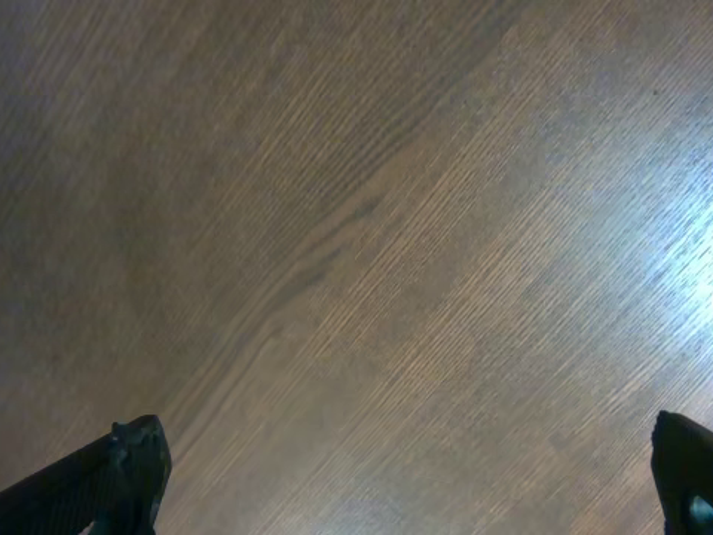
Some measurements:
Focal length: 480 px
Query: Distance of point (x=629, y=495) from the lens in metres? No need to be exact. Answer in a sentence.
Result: Its depth is about 0.28 meters.
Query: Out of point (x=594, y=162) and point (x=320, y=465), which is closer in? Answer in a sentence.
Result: Point (x=594, y=162) is closer to the camera.
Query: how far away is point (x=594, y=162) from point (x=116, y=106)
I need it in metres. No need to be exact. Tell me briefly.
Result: Roughly 0.27 meters in a straight line.
